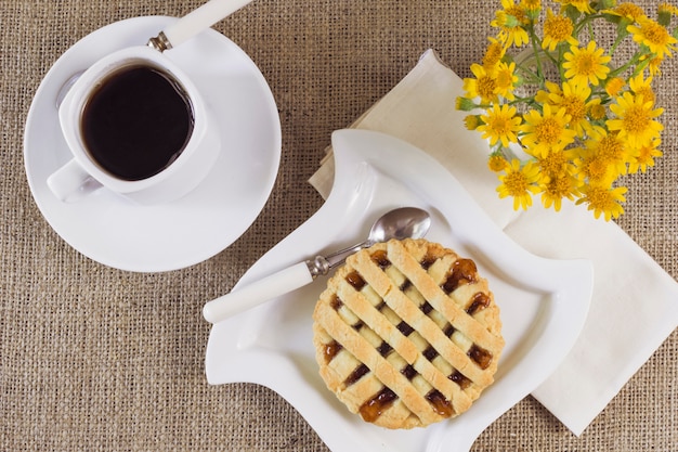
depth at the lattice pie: 24.4 inches
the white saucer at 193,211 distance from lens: 24.0 inches
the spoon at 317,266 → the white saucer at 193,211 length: 3.2 inches
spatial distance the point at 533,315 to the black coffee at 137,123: 10.5 inches
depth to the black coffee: 22.9 inches
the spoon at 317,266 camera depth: 24.5 inches
